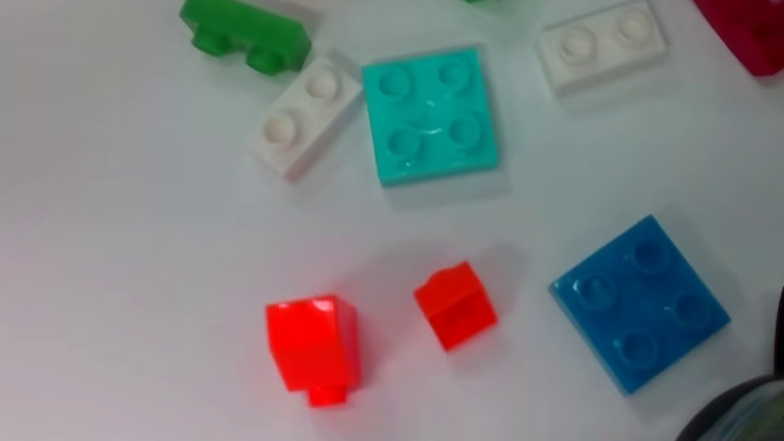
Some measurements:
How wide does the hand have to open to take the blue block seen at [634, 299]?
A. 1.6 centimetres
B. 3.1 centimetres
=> B
